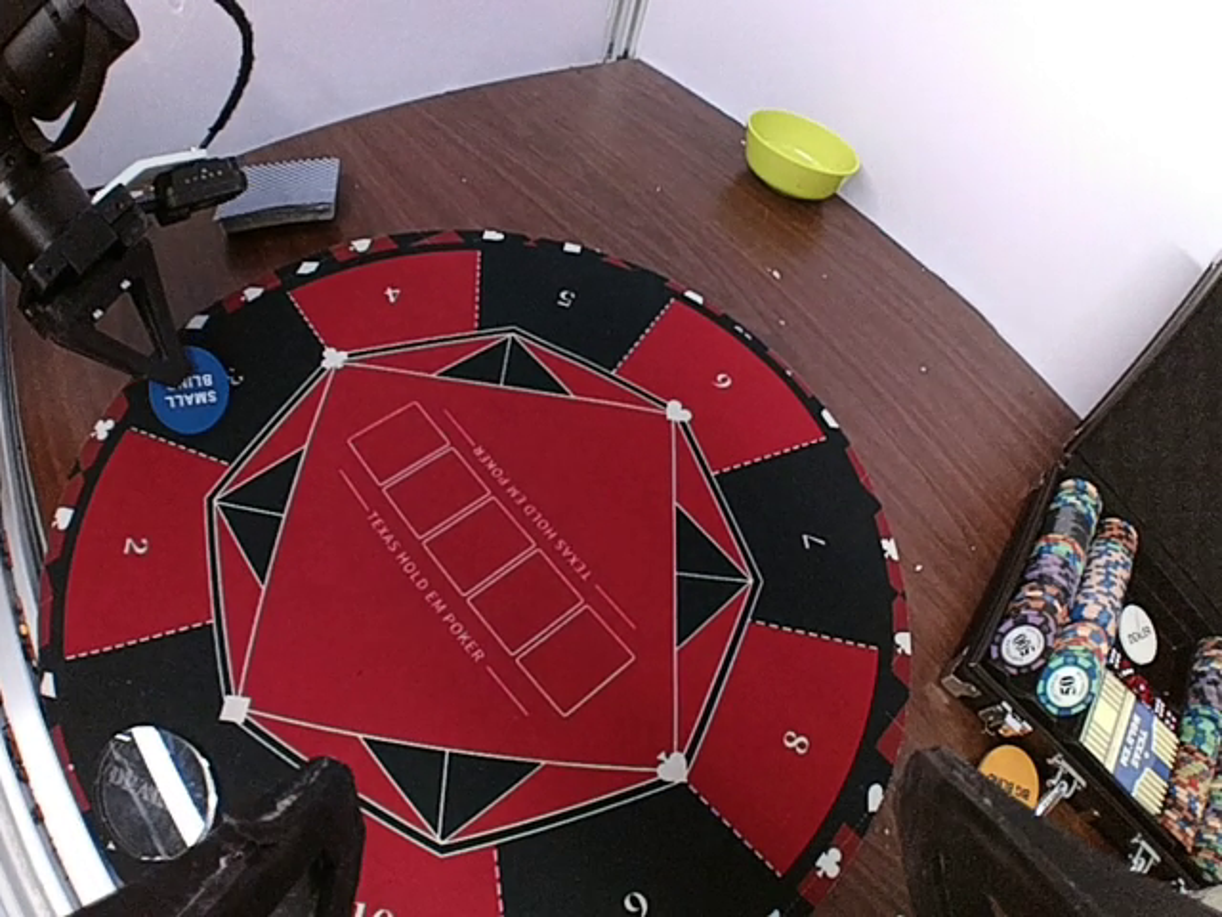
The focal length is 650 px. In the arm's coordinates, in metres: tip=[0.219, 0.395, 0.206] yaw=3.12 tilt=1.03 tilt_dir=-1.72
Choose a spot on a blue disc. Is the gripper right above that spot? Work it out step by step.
Blue disc: at (188, 409)
Where the gripper would land: (541, 829)
Error right in the image: about -0.212 m
Error up in the image: about 0.188 m
Image right, in the arm's axes = (cos(yaw), sin(yaw)) = (cos(3.12), sin(3.12)) = (-1.000, 0.022)
Image up, in the arm's axes = (-sin(yaw), cos(yaw)) = (-0.022, -1.000)
Move = error right * image right + error up * image up = -0.212 * (-1.000, 0.022) + 0.188 * (-0.022, -1.000) = (0.208, -0.193) m
Goal = tip + move = (0.219, 0.395) + (0.208, -0.193) = (0.427, 0.202) m
Distance to move = sqrt(0.208^2 + (-0.193)^2) = 0.284 m
Lined up (within 0.02 m)? 0.284 >= 0.02, so no
